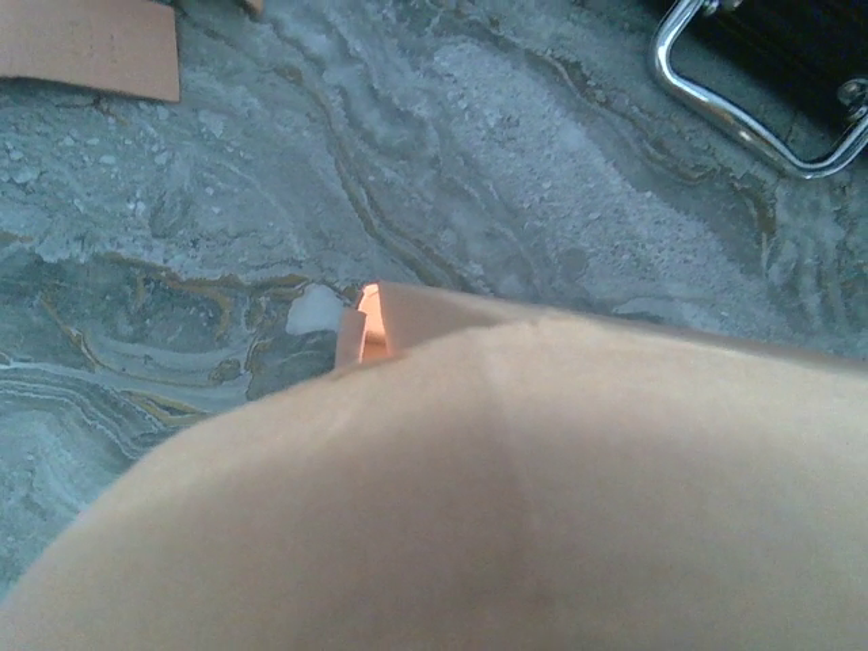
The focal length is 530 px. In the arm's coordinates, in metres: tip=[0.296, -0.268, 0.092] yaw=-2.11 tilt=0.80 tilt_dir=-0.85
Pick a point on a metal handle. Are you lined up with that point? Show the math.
Metal handle: at (739, 115)
Where the gripper would land if lowered straight down: (374, 513)
Offset right in the image ≈ 0.153 m
Offset up in the image ≈ 0.164 m
Image right, in the arm's axes = (cos(yaw), sin(yaw)) = (cos(-2.11), sin(-2.11)) = (-0.513, -0.858)
Image up, in the arm's axes = (-sin(yaw), cos(yaw)) = (0.858, -0.513)
Move = offset right · image right + offset up · image up = 0.153 · (-0.513, -0.858) + 0.164 · (0.858, -0.513) = (0.062, -0.215) m
Goal = tip + move = (0.296, -0.268) + (0.062, -0.215) = (0.358, -0.483) m
Distance to move = √(0.062² + (-0.215)²) = 0.224 m
Lined up (within 0.02 m)? 0.224 ≥ 0.02, so no
